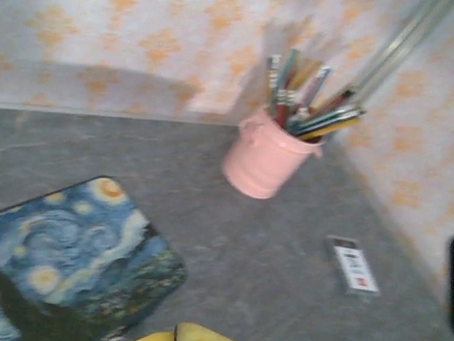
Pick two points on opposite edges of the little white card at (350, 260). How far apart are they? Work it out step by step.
Physical span ~ 8.5 cm
Opposite edges: (341, 237), (364, 293)
Span in pixels = sqrt((364 - 341)**2 + (293 - 237)**2) = 61 px
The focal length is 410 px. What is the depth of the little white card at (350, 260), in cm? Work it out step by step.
Distance = focal length * physical span / span in pixels = 410 * 8.5 / 61 = 57.1 cm
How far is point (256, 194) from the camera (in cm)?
57.9
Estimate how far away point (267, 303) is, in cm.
47.3
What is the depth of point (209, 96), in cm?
65.5
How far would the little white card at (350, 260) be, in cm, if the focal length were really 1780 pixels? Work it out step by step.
Distance = focal length * physical span / span in pixels = 1780 * 8.5 / 61 = 248.0 cm
